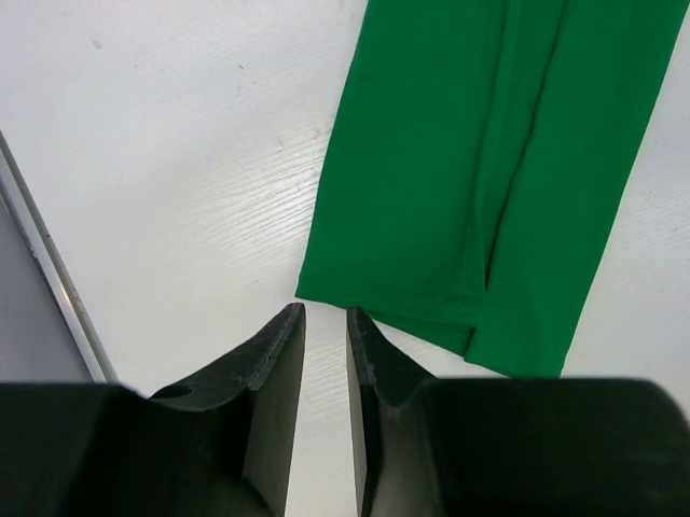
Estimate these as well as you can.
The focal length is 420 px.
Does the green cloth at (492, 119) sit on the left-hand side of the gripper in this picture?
no

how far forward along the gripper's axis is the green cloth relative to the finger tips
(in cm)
Close to 20.1 centimeters.

